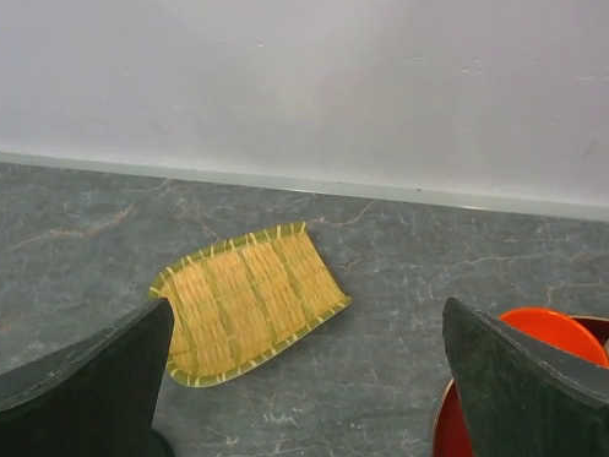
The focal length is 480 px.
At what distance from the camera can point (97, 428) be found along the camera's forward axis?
98 mm

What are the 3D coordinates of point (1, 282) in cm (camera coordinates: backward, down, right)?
(-63.7, 7.2, -40.3)

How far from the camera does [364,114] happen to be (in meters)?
0.572

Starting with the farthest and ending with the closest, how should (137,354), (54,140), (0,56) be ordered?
(54,140) → (0,56) → (137,354)

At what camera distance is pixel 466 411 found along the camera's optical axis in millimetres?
127

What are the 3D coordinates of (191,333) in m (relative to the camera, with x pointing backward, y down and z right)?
(-0.539, 0.119, -0.127)

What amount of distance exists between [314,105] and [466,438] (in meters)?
0.397

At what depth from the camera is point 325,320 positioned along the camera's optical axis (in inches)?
19.81

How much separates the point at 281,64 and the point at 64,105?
1.137ft

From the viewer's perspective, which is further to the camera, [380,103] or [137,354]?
[380,103]

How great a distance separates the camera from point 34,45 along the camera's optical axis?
2.011 feet

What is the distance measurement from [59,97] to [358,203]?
443 mm

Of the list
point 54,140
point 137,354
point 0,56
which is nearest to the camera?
point 137,354

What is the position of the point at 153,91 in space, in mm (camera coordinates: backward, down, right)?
(-625, -177, -194)

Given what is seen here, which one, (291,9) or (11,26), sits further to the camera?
(11,26)

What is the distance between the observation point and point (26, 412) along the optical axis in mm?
75

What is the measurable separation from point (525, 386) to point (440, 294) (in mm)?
464

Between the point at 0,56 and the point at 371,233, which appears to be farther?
the point at 0,56

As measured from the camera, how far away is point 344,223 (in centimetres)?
61.8

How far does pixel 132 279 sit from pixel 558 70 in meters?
0.537

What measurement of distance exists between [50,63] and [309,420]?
54.9 cm

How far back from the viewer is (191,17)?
0.527 m

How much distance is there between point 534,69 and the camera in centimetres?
47.5
